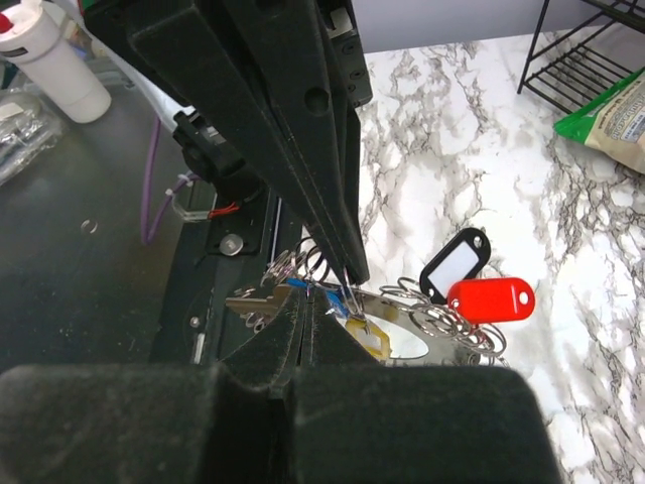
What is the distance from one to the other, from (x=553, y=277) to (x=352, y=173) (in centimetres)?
32.1

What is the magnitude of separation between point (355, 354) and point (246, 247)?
1.351 feet

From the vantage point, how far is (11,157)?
613 mm

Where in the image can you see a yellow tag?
[369, 338]

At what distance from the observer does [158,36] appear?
0.101m

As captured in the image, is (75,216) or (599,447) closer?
(599,447)

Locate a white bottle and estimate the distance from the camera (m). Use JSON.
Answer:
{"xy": [50, 66], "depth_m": 0.570}

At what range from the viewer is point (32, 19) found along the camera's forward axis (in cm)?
52.6

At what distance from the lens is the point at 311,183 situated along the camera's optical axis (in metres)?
0.143

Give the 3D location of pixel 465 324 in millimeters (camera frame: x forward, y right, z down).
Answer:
(195, 69, 40)

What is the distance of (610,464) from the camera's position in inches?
12.72

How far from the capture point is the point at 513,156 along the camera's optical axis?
480 mm

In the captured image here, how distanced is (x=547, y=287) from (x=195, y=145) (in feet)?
1.272

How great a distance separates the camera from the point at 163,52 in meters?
0.105

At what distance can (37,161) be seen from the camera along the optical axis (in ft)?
2.093

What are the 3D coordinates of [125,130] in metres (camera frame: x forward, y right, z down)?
(0.637, -0.324, -0.184)

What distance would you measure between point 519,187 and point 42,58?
664 mm

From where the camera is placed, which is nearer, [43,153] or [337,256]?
[337,256]

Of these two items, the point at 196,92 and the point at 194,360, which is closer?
the point at 196,92
